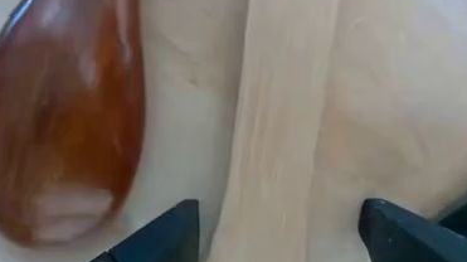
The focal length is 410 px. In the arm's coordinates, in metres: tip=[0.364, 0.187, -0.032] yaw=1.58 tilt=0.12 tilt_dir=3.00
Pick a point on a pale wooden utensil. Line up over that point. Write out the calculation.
Pale wooden utensil: at (281, 115)
Spot straight below the gripper: (294, 219)
Gap right in the picture ≈ -0.005 m
Gap up in the picture ≈ 0.029 m
Picture right, in the arm's axes = (cos(yaw), sin(yaw)) = (cos(1.58), sin(1.58)) = (-0.009, 1.000)
Picture up, in the arm's axes = (-sin(yaw), cos(yaw)) = (-1.000, -0.009)
Move = gap right * picture right + gap up * picture up = -0.005 * (-0.009, 1.000) + 0.029 * (-1.000, -0.009) = (-0.029, -0.005) m
Goal = tip + move = (0.364, 0.187) + (-0.029, -0.005) = (0.335, 0.182) m
Length of the move = sqrt((-0.029)^2 + (-0.005)^2) = 0.029 m
Lined up to begin with (within 0.02 m)? 0.029 >= 0.02, so no
